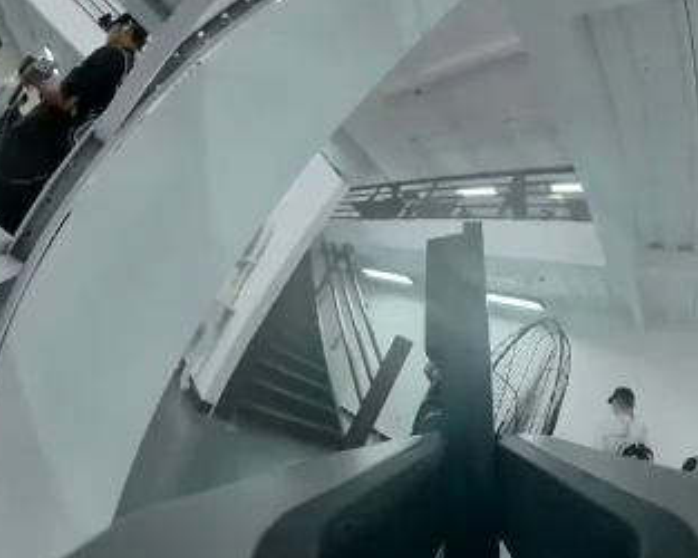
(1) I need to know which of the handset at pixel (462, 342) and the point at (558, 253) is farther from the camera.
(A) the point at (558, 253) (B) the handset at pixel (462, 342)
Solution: A
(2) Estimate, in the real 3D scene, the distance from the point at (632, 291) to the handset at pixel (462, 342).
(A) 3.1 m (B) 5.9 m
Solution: A
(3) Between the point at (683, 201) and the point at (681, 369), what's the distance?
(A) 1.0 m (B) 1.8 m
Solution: B
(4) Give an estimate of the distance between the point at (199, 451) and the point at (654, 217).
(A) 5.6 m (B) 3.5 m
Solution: B
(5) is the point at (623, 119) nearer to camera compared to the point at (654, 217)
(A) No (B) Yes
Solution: B
